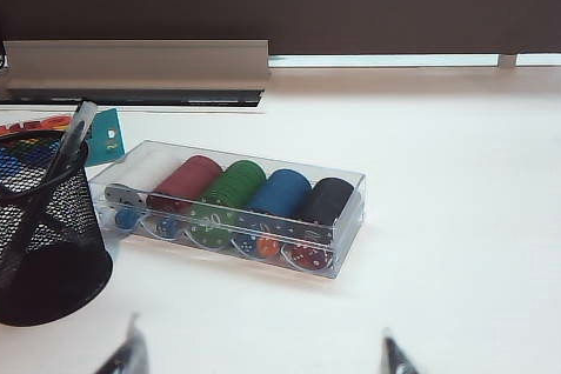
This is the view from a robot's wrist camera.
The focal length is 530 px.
* **required lateral move for the pen container seen at (40,265):** Left.
* **forward reach from the jaw tips to the pen container seen at (40,265):** 18 centimeters.
